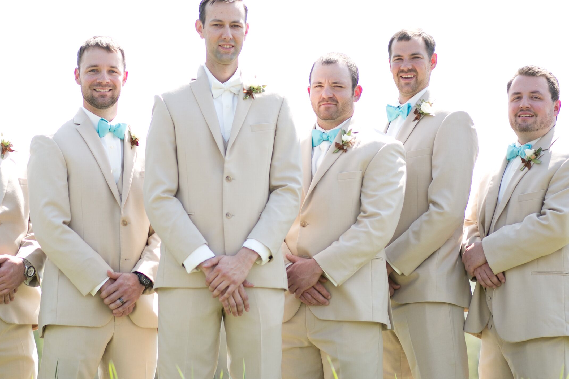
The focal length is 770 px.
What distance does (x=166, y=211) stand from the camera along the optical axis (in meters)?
4.73

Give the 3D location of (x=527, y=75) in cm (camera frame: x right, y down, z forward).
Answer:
(179, -85, 581)

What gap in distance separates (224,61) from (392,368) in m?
2.65

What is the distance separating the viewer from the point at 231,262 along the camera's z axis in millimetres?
4624

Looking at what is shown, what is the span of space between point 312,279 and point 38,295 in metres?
2.00

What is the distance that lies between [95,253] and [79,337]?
1.81 ft

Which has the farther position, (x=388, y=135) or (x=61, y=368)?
(x=388, y=135)

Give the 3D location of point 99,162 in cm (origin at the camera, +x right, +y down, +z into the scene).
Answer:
(-127, -18, 520)

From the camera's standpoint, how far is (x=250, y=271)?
4.75 m

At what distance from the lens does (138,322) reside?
16.7 ft

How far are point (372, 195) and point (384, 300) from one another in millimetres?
717

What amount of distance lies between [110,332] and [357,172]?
199 centimetres

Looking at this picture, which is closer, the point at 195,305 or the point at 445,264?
the point at 195,305

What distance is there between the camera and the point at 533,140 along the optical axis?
5877mm

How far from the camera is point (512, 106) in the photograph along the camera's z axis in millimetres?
5874

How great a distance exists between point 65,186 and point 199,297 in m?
1.25

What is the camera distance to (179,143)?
193 inches

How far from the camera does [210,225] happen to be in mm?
4820

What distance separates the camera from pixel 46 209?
16.5ft

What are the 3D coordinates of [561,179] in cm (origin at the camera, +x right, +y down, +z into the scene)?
(193, -8, 555)

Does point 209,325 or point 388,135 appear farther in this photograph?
point 388,135
